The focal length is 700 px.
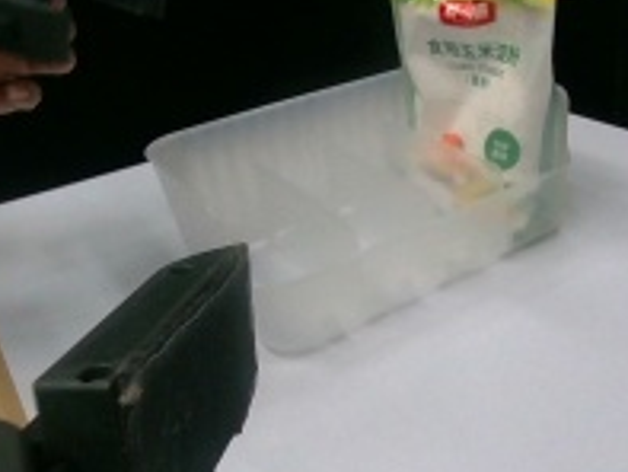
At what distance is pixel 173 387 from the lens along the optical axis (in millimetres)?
76

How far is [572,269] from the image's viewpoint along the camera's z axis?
0.40 m

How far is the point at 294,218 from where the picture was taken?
45.6 centimetres

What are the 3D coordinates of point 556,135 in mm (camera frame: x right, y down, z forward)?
(154, -64, 423)

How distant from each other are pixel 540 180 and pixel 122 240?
12.06 inches

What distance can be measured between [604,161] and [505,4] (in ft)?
0.66

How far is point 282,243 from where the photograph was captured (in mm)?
486

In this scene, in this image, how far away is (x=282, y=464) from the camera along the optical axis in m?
0.31

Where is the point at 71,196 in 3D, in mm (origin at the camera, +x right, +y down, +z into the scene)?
(-201, -33, 635)

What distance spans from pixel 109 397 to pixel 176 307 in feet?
0.06

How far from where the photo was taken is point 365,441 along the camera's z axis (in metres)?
0.31

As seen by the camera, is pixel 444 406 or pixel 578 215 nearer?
pixel 444 406

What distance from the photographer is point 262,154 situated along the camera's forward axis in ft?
1.55

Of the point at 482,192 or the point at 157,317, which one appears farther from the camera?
the point at 482,192

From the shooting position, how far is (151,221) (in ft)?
1.84

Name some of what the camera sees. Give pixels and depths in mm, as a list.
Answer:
- container (323, 231): 404 mm
- bag (482, 52): 410 mm

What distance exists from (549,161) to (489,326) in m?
0.12

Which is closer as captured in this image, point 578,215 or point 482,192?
point 482,192
